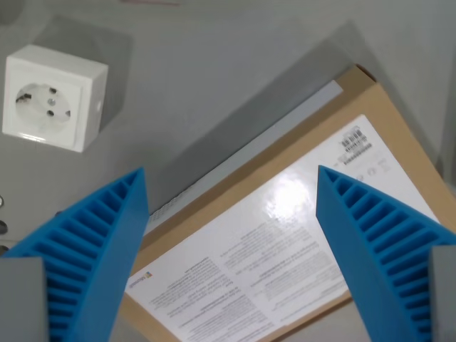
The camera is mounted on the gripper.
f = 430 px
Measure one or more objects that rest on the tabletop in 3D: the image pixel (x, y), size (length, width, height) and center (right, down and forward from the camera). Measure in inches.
1. white power socket: [56, 98]; [2.5, 2.3, 2.0]; [-5.1, -2.3, 13.3] in

